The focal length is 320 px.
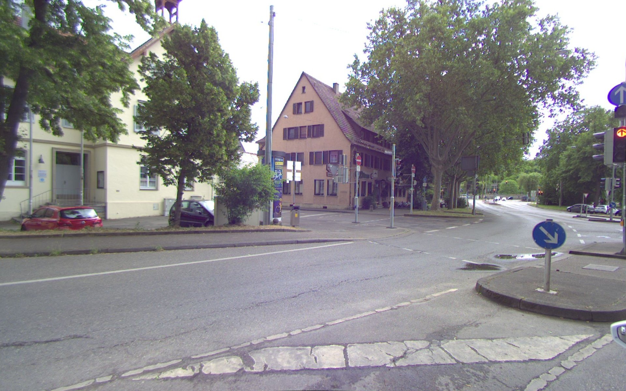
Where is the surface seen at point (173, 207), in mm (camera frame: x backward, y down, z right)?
(-11609, 325, -5123)

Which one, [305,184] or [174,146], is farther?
[305,184]

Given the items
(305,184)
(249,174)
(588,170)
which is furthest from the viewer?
(588,170)

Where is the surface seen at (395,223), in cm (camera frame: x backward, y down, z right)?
(-1817, 139, 452)

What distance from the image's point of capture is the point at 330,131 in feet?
110

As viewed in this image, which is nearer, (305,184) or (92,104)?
(92,104)

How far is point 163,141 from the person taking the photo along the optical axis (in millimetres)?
10922

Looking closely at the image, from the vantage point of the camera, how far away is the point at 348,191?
3249 centimetres

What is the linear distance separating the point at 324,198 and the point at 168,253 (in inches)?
1053

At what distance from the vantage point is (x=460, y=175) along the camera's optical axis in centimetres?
5265

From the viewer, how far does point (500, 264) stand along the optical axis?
24.6 feet

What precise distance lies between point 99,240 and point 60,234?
165 cm

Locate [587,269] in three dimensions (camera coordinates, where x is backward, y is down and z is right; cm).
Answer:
(-672, 144, 569)

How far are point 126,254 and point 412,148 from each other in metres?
36.4

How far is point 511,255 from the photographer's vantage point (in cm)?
860

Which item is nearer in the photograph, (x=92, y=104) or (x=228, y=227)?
(x=228, y=227)

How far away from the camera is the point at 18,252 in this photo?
6900 mm

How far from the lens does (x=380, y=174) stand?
1560 inches

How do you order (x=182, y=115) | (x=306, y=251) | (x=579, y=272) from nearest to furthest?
(x=579, y=272) → (x=306, y=251) → (x=182, y=115)

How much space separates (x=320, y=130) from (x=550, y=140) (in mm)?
71974

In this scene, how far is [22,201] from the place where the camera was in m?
19.2

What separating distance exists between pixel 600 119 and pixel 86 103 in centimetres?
7620

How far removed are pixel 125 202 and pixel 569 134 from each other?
82998 millimetres
